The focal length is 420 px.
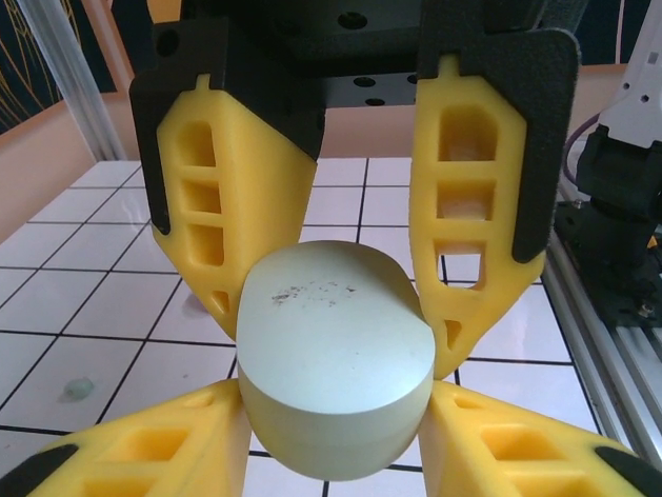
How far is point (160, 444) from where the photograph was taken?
6.8 centimetres

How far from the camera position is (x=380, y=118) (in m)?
0.709

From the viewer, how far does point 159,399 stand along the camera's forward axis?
1.184 ft

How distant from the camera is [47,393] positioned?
37.4 centimetres

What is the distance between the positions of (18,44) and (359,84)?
29.10 inches

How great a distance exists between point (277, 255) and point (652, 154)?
37.2cm

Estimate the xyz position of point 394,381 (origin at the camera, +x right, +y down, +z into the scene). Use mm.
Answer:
(11, 23, 72)

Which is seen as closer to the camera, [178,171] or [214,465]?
[214,465]

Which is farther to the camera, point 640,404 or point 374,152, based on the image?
point 374,152

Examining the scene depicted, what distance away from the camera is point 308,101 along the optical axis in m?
0.126

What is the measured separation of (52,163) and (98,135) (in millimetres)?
111

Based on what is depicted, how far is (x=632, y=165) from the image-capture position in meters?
0.357

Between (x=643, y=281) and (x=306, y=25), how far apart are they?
0.449 metres

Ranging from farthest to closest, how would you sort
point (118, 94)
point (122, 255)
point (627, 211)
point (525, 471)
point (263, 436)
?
1. point (118, 94)
2. point (122, 255)
3. point (627, 211)
4. point (263, 436)
5. point (525, 471)

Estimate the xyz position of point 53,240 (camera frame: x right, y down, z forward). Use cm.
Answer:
(-38.5, -1.1, 56.9)

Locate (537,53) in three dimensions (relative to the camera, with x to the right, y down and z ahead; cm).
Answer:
(3.4, -3.2, 6.9)

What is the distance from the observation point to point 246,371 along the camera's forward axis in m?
0.076

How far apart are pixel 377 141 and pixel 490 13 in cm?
68.2

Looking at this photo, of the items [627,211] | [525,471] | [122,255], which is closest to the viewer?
[525,471]

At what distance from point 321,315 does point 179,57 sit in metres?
0.064

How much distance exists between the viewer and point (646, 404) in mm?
324

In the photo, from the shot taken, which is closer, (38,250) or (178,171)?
(178,171)

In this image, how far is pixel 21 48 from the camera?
0.629 metres
